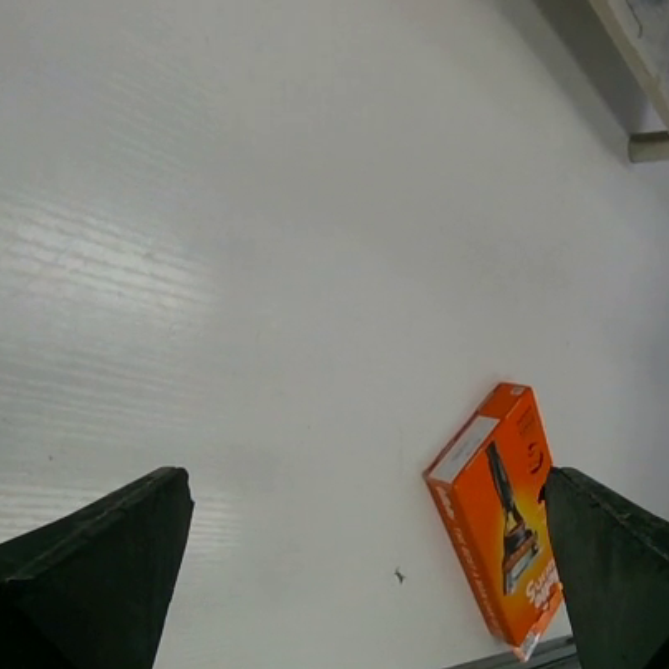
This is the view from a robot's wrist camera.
**how much to nudge the hand left or right for the orange box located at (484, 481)
Answer in m. Leave out the unit. Use signs: + is right.**
+0.065

**Would the gripper still be short of the orange box after advancing 0.2 m in the direction it points? Yes or no?**
No.

